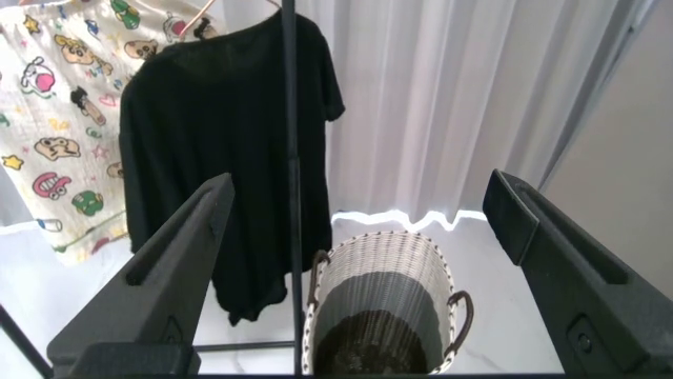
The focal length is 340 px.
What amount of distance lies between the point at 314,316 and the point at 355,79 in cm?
91.2

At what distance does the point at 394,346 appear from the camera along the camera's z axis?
1046 mm

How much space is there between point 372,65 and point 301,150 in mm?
713

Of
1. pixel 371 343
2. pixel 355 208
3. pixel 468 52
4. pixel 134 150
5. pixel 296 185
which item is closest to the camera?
pixel 134 150

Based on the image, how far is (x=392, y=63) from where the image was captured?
50.39 inches

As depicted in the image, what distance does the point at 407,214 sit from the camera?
5.744 ft

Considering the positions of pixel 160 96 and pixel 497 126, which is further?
pixel 497 126

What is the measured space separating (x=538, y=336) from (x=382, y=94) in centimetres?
111.2

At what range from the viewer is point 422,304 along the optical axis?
0.994 m

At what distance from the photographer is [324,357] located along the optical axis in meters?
0.983

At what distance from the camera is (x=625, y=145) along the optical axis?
1102 mm

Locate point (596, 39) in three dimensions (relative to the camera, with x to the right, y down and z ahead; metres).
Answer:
(1.029, -0.578, 1.296)

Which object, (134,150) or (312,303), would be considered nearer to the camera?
(134,150)

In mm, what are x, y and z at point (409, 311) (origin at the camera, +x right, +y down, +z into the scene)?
(239, 377, 1043)

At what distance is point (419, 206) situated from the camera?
1.723 meters

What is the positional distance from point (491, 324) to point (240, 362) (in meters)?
0.941

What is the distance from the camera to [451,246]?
1609 millimetres

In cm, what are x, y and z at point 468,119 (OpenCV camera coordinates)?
(58.9, -29.9, 146.2)

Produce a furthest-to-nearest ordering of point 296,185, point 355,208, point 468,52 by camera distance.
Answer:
point 355,208
point 468,52
point 296,185

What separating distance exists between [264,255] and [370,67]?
2.789 feet

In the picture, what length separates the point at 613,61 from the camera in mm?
1292

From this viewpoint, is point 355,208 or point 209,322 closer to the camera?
point 209,322

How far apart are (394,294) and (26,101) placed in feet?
3.165
